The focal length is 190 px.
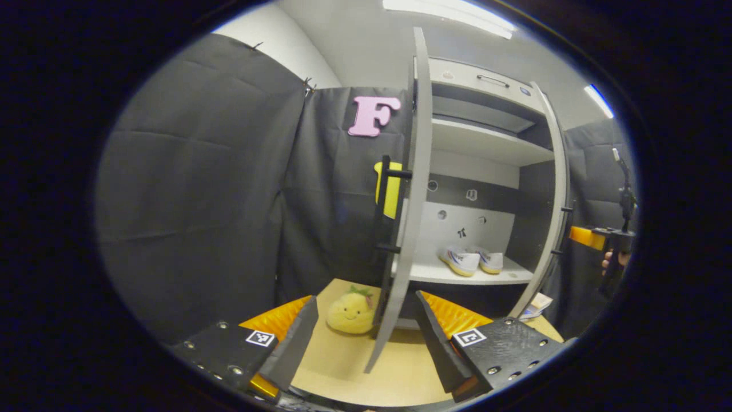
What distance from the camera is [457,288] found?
2.446ft

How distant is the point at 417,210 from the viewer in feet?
0.590

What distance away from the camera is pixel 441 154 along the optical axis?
0.708m

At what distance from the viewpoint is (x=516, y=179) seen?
2.044ft

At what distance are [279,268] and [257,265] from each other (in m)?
0.231

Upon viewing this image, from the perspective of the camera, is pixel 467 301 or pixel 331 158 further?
pixel 331 158

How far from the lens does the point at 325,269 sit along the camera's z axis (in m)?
1.019

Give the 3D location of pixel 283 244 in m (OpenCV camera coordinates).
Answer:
(-0.488, 0.246, 0.990)

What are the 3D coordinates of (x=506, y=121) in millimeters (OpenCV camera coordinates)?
(582, -410, 502)

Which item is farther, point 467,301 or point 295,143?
point 295,143

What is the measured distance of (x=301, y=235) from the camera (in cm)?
99.0

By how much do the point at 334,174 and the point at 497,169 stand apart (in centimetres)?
83.8

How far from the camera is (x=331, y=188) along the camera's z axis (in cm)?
99.9

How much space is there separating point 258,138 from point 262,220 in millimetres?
474

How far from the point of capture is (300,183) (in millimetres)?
967

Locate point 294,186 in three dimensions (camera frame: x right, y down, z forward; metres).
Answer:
(-0.408, -0.141, 0.975)

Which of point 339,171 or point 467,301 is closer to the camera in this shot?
point 467,301

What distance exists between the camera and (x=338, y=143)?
0.979 metres

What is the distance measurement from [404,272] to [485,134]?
0.511 metres

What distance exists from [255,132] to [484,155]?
1.057 metres

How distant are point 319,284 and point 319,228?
393 millimetres
